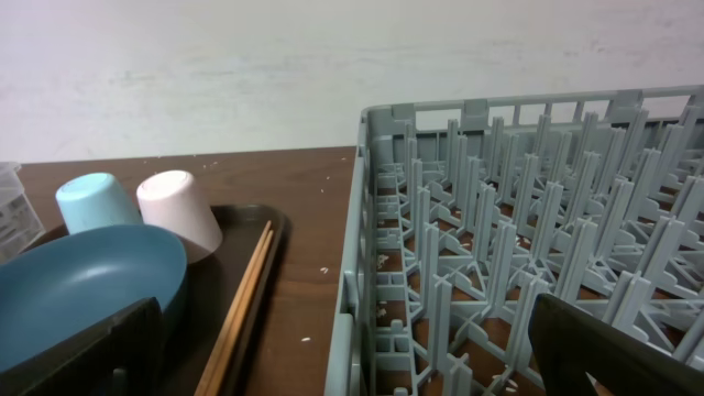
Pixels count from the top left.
Q1. Estimate the distance from the camera to pixel (487, 178). Report lengths in centimeters. Leave out the unit.
A1. 47.4

Q2. Does pixel (611, 157) fall at a range of less than 17 centimetres from the camera? True or false?
A2. false

Q3. Would you say pixel (227, 334) or pixel (79, 272) is farther from the camera?
A3. pixel (79, 272)

Q4. Please compare pixel (399, 322) and pixel (686, 24) and say which is nearer to the camera.
A4. pixel (399, 322)

Q5. Measure how far pixel (611, 157) and pixel (227, 334) are from each other. Report lengths in centimeters. Leave out the unit.
A5. 44.7

Q6. What's the z-distance of pixel (288, 273) from the camera (centimeters)? Leave out the unit.
A6. 35.5

Q7. What's the distance between pixel (686, 24) and pixel (399, 322) (centimeters)? Leave out the unit.
A7. 57.9

